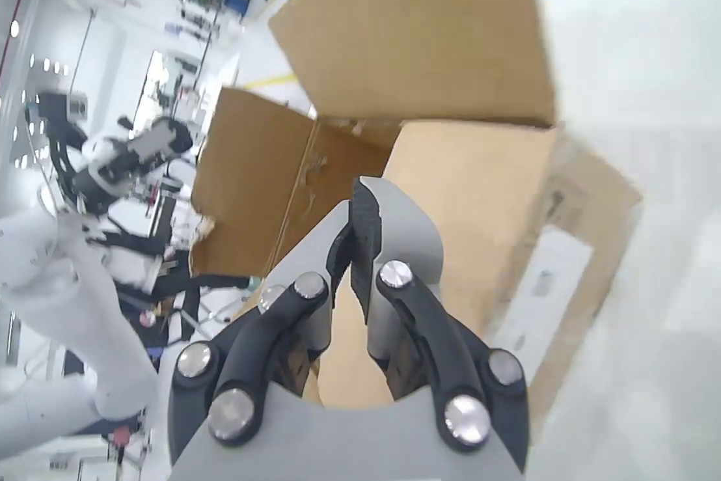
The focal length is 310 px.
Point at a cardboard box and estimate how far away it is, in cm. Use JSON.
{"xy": [421, 29], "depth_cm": 17.5}
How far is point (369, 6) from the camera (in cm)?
19.7
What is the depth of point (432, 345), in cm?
6.9
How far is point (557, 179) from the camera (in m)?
0.156
